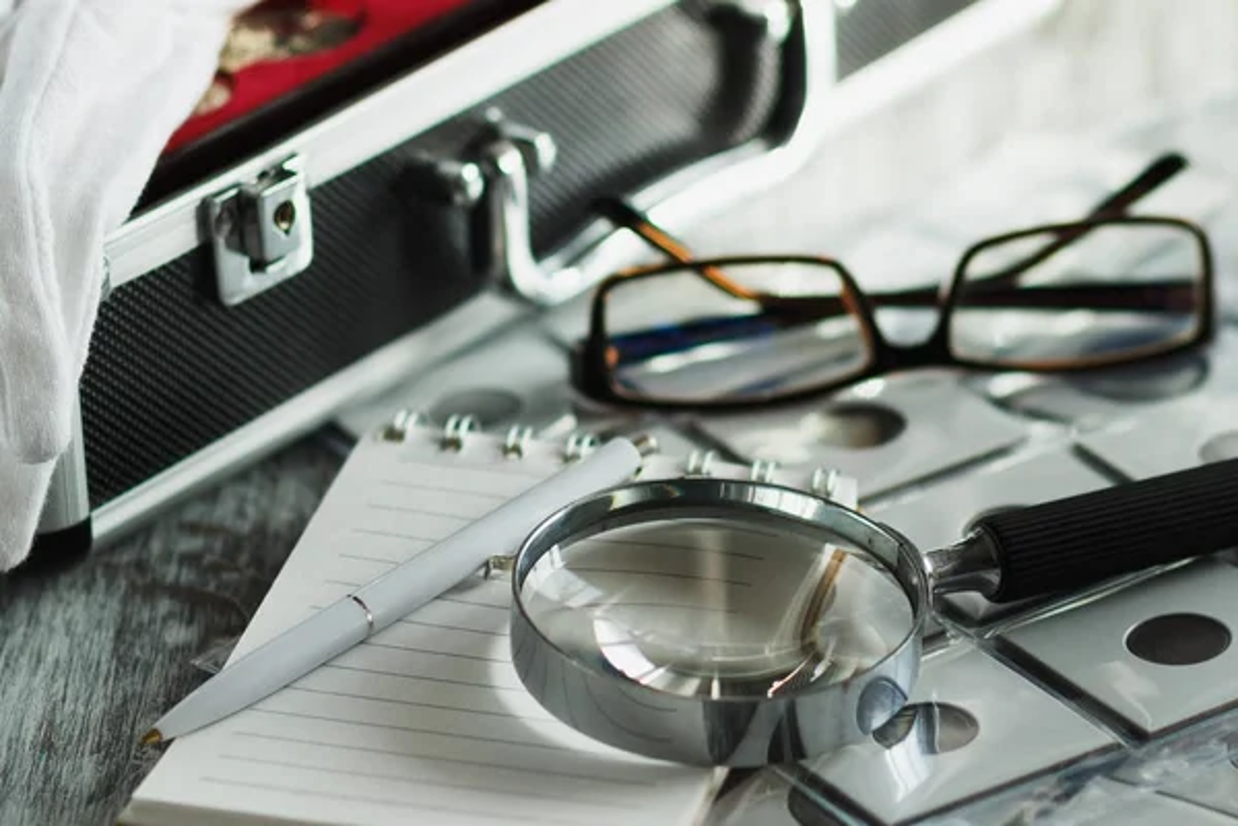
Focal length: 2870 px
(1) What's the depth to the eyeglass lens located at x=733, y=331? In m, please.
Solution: About 0.623m.
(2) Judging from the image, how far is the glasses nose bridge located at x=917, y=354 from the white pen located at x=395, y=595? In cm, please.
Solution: About 14.5cm.
